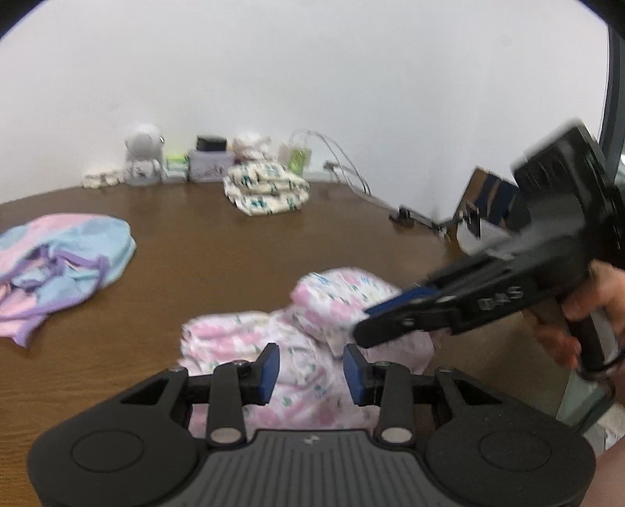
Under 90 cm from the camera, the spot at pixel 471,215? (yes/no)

Yes

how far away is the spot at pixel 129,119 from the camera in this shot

47 cm

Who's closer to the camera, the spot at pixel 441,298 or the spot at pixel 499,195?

The spot at pixel 441,298

